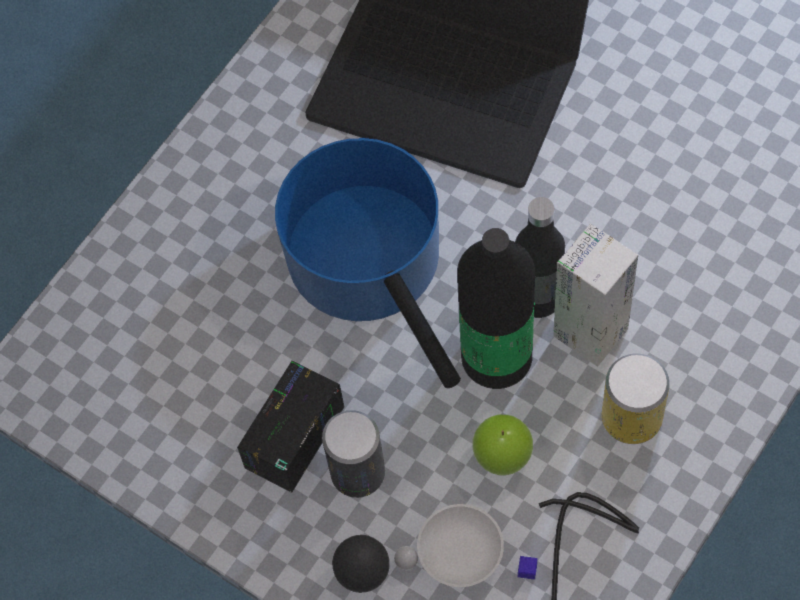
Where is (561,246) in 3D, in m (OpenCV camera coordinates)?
(0.190, -0.063, 2.244)

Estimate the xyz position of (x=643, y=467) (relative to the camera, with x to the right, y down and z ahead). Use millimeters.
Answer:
(291, 200, 2278)

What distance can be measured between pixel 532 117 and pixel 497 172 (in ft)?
0.305

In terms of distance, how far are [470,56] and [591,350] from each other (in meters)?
0.462

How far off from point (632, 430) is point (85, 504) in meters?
1.035

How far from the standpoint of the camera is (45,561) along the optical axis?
9.507ft

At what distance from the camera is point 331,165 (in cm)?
240.0

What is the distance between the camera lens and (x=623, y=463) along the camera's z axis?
89.82 inches

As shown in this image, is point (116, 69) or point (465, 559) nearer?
point (465, 559)

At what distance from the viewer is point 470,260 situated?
211.5cm

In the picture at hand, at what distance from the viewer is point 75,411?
2.346m

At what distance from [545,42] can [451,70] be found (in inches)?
5.09

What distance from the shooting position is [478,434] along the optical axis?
2.248m

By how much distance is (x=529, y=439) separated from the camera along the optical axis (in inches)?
88.45

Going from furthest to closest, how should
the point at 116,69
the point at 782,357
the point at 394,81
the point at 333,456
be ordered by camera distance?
1. the point at 116,69
2. the point at 394,81
3. the point at 782,357
4. the point at 333,456

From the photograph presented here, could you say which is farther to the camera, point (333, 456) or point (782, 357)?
point (782, 357)

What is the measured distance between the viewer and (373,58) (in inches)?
99.65
